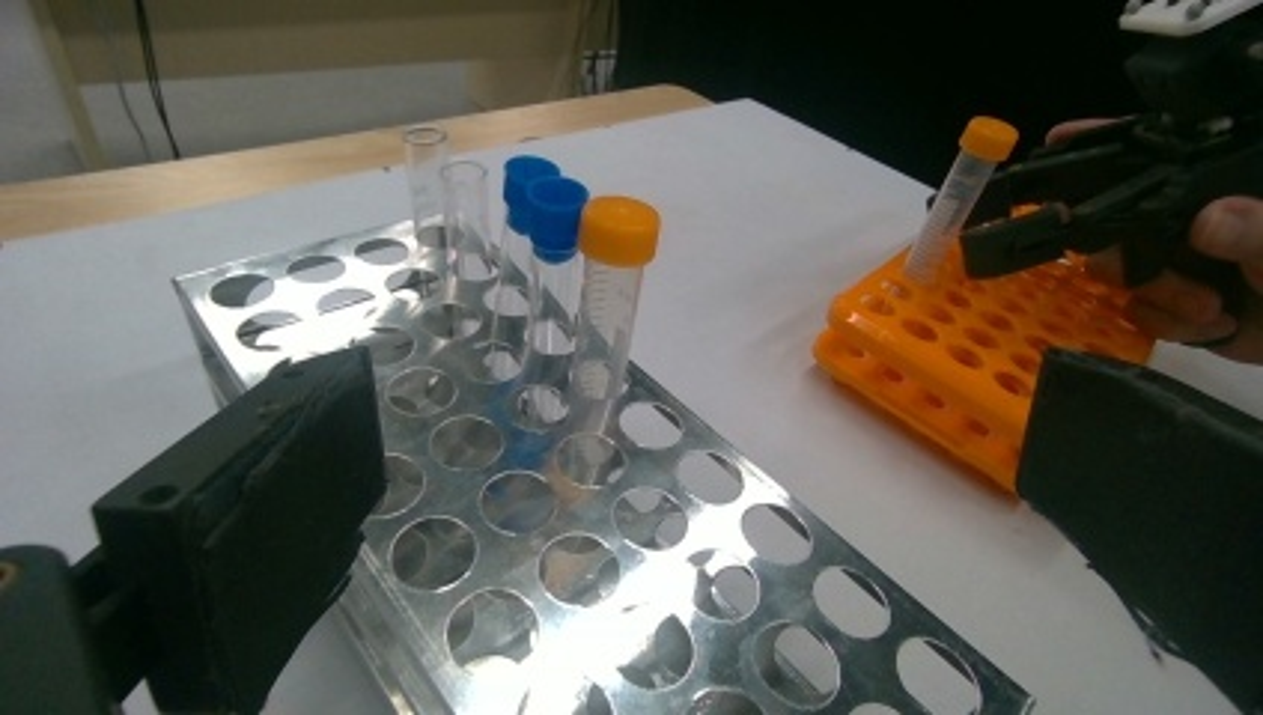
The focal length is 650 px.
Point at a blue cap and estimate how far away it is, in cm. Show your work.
Position in the image: (555, 192)
Edges: (558, 177), (558, 260)
Span in pixels = 260 - 177 = 83 px
Actual span ~ 2.3 cm
Distance from the camera = focal length * actual span / span in pixels = 650 * 2.3 / 83 = 18.0 cm
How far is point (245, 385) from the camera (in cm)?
17.6
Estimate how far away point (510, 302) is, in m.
0.222
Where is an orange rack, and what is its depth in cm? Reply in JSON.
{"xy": [936, 350], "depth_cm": 28.7}
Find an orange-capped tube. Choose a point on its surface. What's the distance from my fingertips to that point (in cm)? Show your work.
Where the fingertips would meet: at (688, 369), depth ~ 11.2 cm
Orange-capped tube: at (621, 221), depth ~ 16.3 cm
Ahead = object depth - fingertip depth = 16.3 - 11.2 = 5.1 cm
Right of the fingertips ~ -1.2 cm
Down from the fingertips ~ -3.6 cm
Straight-line distance = sqrt(ahead**2 + right**2 + down**2) = sqrt(5.1**2 + (-1.2)**2 + (-3.6)**2) = 6.4 cm
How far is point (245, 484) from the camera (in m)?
0.062
